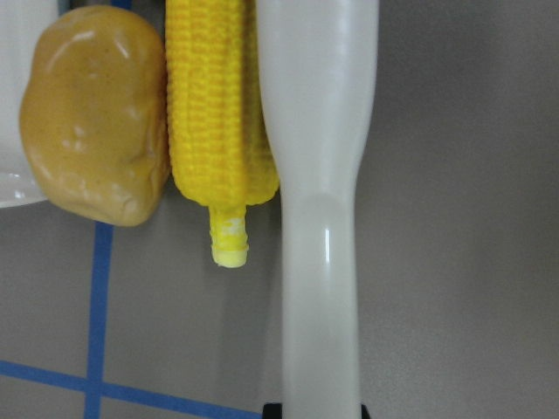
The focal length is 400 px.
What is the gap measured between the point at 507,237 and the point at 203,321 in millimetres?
168

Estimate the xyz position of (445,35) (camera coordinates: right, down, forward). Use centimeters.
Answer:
(7.6, -7.9, 18.5)

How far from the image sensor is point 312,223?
11.9 cm

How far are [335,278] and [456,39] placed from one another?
0.14m

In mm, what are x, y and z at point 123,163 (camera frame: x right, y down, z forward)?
(-63, -18, 162)

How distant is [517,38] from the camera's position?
0.601 feet

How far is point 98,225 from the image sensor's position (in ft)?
0.72

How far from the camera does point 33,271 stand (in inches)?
9.03

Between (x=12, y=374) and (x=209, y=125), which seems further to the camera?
(x=12, y=374)

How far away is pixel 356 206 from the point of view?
207 millimetres

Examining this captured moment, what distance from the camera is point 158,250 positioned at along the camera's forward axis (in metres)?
0.22

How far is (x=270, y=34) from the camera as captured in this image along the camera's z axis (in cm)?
12.0

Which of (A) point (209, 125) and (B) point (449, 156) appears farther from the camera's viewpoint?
(B) point (449, 156)

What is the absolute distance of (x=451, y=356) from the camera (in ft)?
0.73

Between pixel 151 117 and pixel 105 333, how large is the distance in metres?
0.14

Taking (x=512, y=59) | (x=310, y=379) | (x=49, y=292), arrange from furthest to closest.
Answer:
(x=49, y=292) > (x=512, y=59) > (x=310, y=379)

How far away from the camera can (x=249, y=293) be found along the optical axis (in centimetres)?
22.2

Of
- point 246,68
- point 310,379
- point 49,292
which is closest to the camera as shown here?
point 310,379

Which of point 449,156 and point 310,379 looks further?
point 449,156

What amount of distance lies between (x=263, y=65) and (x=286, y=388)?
98 mm

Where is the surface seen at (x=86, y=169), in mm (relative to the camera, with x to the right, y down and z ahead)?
(-77, -15, 160)

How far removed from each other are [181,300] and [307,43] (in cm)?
16.1

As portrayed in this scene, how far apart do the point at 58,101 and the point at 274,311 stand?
0.14 metres
